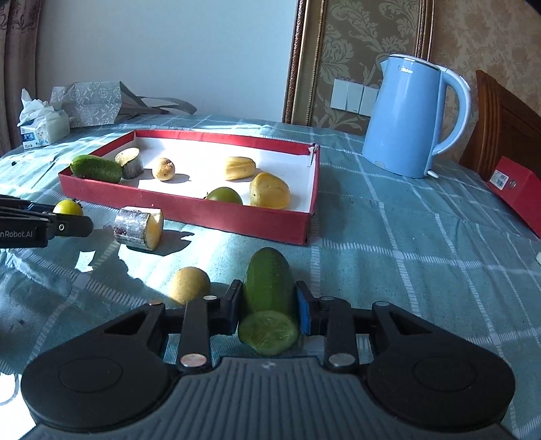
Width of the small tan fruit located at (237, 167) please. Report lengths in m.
About 0.028 m

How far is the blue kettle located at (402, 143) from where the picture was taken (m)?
About 0.408 m

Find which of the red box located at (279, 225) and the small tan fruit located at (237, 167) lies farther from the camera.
The small tan fruit

